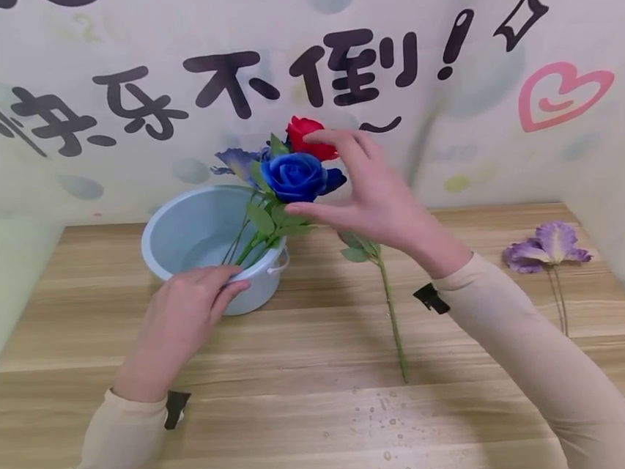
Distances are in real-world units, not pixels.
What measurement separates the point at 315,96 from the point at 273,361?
416 millimetres

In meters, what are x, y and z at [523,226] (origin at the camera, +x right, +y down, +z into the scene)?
(0.401, -0.016, 0.663)

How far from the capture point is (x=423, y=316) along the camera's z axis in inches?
21.89

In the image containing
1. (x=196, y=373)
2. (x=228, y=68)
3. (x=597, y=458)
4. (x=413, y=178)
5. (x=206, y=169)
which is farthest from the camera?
(x=413, y=178)

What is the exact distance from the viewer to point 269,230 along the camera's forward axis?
443 mm

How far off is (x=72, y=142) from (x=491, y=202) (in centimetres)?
71.8

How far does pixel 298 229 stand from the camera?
0.44 meters

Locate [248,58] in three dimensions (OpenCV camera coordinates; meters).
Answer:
(-0.076, -0.232, 0.428)

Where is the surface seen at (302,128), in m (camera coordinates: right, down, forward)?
(-0.013, -0.143, 0.437)

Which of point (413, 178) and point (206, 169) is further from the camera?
point (413, 178)

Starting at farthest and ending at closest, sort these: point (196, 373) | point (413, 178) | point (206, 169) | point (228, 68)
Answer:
point (413, 178) > point (206, 169) > point (196, 373) > point (228, 68)

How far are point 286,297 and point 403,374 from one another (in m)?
0.22

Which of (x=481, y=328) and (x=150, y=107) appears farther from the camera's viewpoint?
(x=150, y=107)

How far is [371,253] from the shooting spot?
2.037 feet

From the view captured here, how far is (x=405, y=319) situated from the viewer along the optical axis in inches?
21.67

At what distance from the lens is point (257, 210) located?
1.435 ft

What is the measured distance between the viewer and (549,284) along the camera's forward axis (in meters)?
0.59

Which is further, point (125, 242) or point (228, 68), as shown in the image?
point (125, 242)

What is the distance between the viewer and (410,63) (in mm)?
435

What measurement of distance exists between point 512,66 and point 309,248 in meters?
0.43

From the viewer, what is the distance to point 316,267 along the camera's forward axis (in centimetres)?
62.6

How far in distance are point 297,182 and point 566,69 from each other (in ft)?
1.39

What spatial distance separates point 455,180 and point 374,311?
30.8 cm
